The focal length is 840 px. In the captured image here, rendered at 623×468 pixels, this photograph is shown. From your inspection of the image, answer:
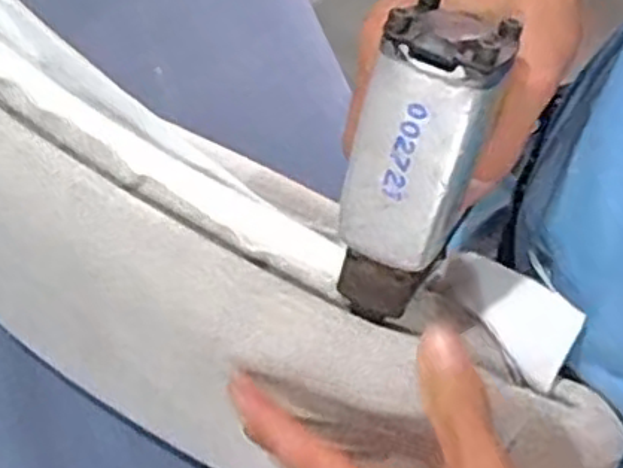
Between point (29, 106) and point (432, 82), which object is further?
point (29, 106)

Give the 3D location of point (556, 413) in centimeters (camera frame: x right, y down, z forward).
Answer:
(10.1, 7.4, 34.6)

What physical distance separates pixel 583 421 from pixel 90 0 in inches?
19.25

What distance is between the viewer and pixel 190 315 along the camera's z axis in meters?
0.38

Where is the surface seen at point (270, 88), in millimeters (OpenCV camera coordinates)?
(-31, -110, 634)

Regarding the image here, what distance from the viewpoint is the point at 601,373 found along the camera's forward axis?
13.47 inches

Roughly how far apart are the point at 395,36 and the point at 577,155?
0.11 m

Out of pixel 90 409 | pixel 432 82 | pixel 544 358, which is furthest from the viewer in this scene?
pixel 90 409

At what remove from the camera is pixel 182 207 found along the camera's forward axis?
0.37 metres

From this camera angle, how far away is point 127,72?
625mm

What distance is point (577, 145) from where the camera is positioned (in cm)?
33.9

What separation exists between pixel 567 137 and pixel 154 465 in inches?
12.23

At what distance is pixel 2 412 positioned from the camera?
1.651ft

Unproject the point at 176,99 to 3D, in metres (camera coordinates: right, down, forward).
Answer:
(-0.100, -0.100, 0.623)

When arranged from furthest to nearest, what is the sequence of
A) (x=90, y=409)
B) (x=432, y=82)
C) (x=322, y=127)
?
(x=322, y=127) → (x=90, y=409) → (x=432, y=82)

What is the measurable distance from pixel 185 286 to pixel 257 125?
11.01 inches

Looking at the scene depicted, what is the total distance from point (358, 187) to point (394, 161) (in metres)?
0.02

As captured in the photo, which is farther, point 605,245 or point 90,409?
point 90,409

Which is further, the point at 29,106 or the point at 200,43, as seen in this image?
the point at 200,43

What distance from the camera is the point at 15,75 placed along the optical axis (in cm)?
39.1

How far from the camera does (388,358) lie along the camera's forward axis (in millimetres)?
345

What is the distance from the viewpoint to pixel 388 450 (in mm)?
386

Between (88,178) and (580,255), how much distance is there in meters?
0.21
